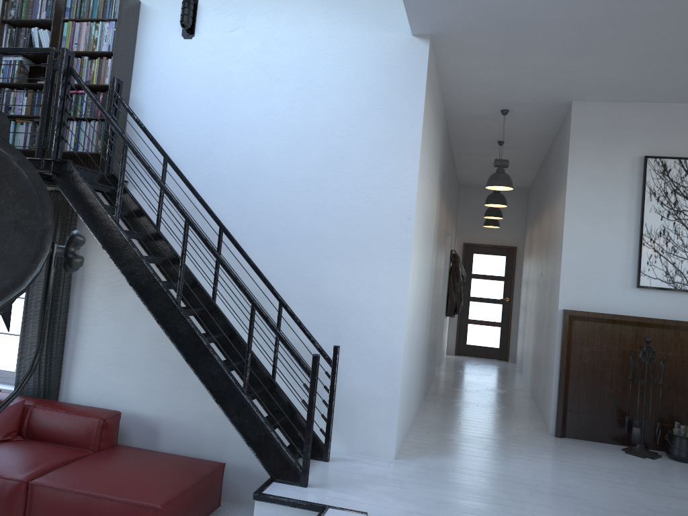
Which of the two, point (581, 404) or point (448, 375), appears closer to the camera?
point (581, 404)

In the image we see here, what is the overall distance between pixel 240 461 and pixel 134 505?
113 centimetres

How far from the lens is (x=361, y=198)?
4732mm

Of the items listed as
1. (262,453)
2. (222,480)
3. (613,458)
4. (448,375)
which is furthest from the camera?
(448,375)

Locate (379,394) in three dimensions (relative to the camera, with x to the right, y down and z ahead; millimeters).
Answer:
(276, 1232, 4567)

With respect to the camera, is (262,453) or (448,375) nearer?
(262,453)

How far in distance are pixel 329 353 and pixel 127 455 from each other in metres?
1.68

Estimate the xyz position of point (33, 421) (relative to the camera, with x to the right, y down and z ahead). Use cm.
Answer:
(-248, 150, 476)

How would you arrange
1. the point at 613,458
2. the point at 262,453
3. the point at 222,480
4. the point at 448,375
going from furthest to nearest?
1. the point at 448,375
2. the point at 613,458
3. the point at 222,480
4. the point at 262,453

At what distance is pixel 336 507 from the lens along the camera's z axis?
345 centimetres

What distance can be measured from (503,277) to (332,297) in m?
7.47

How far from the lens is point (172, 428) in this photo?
492 centimetres

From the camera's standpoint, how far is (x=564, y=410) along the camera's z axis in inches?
225

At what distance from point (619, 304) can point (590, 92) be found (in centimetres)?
206

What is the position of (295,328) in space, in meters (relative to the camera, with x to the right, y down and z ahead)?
(-0.39, 0.76, 4.76)

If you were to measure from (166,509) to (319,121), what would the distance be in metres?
3.02

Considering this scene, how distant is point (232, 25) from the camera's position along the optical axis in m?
5.12

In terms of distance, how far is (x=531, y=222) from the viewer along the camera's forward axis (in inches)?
392

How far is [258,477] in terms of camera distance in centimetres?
472

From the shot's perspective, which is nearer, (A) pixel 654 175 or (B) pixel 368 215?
(B) pixel 368 215

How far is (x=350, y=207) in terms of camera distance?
15.6 ft

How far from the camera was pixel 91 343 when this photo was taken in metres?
5.15

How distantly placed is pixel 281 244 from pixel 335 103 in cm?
123
